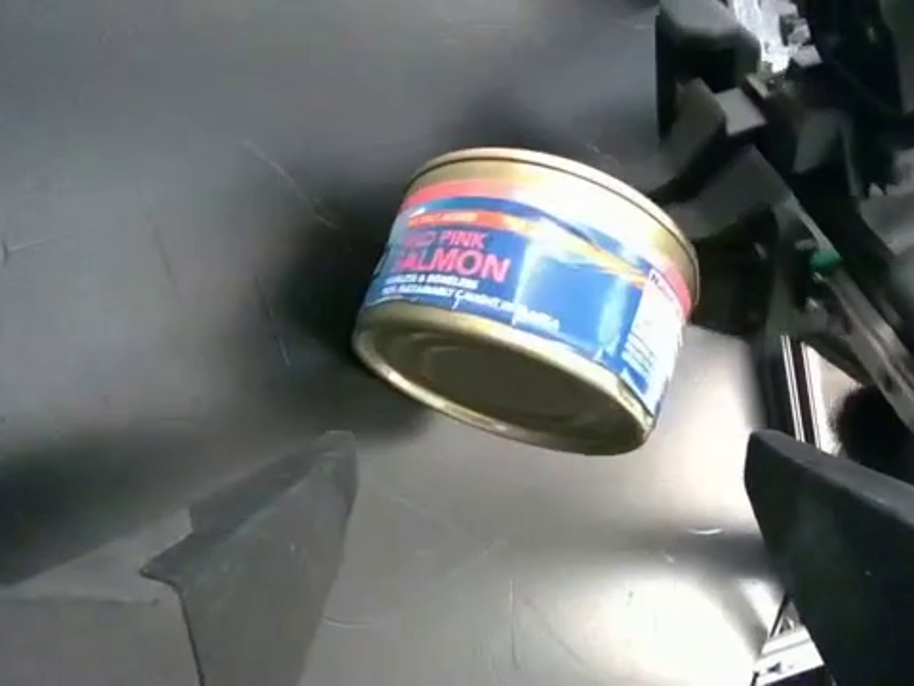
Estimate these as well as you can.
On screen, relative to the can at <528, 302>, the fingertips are lower.
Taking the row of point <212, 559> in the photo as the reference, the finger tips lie above it.
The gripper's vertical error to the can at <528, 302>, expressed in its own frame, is 0.021 metres up.
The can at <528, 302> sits 0.035 metres from the gripper's fingertips.
